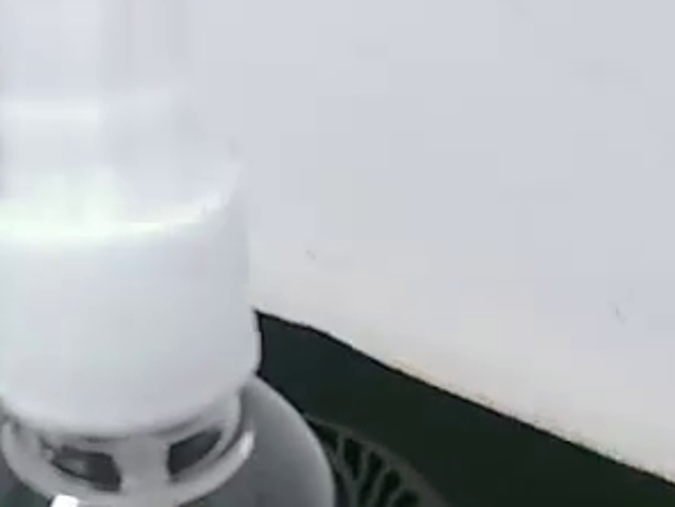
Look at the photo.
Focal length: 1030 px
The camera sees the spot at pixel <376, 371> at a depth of 27.8 centimeters.
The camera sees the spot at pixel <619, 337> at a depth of 27.3 centimeters.
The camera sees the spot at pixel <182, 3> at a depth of 28.8 centimeters.
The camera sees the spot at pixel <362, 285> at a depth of 29.8 centimeters.
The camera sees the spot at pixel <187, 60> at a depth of 29.6 centimeters.
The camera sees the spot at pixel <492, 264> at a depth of 28.1 centimeters.
